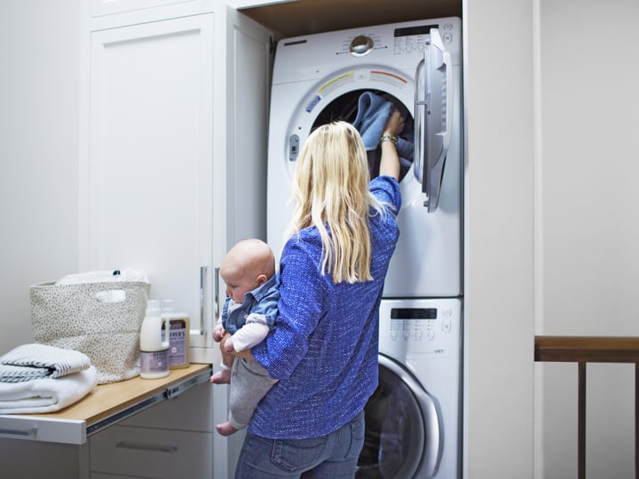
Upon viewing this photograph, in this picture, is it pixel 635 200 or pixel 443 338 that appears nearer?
pixel 443 338

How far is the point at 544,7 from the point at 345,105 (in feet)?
3.48

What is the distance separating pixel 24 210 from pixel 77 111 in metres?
0.44

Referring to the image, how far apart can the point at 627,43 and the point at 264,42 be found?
1.53 m

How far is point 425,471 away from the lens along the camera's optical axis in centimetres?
168

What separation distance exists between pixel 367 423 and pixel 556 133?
4.82 feet

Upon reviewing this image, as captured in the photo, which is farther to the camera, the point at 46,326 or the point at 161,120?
the point at 161,120

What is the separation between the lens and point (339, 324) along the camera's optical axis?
1.35m

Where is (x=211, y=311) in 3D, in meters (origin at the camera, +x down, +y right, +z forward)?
(0.25, -0.38, 1.82)

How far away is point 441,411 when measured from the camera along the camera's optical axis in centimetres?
170

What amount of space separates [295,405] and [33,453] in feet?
4.01

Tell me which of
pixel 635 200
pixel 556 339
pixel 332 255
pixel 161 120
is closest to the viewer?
pixel 332 255

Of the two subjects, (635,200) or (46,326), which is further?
(635,200)

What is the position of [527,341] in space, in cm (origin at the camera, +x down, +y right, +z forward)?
(29, 59, 151)

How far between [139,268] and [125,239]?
4.8 inches

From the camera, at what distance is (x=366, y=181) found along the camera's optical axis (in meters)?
1.43

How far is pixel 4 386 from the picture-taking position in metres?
1.31

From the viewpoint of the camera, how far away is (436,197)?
1630mm

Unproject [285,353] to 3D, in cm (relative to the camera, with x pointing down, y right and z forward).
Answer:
(28, -8, 127)

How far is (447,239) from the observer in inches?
68.7

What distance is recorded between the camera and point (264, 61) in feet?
6.84

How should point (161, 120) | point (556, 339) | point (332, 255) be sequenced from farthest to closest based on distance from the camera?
1. point (161, 120)
2. point (556, 339)
3. point (332, 255)

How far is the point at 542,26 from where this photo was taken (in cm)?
228
